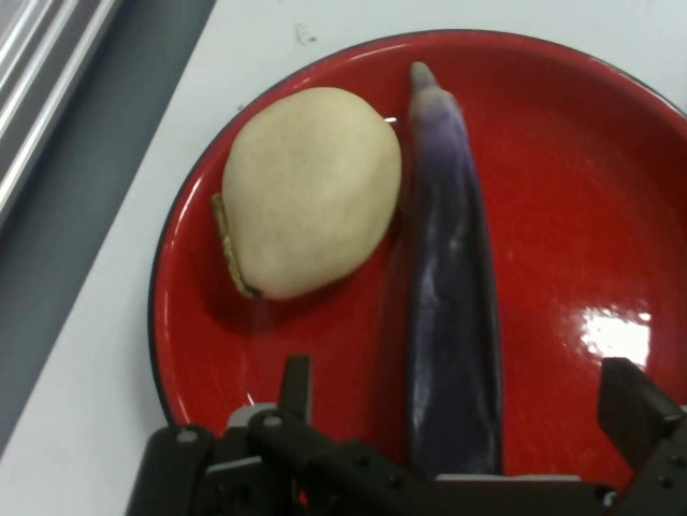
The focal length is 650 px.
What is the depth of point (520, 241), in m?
0.294
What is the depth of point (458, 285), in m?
0.252
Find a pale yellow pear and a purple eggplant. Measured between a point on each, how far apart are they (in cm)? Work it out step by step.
Pale yellow pear: at (308, 191), depth ~ 24.9 cm
Purple eggplant: at (451, 313), depth ~ 24.8 cm
Offset across the image ~ 7.2 cm
Depth offset = 24.9 - 24.8 = 0.1 cm
Straight-line distance = sqrt(offset across the image**2 + depth offset**2) = sqrt(7.2**2 + 0.1**2) = 7.2 cm
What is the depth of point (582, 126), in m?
0.306
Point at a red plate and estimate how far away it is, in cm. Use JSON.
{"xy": [558, 172], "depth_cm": 30.5}
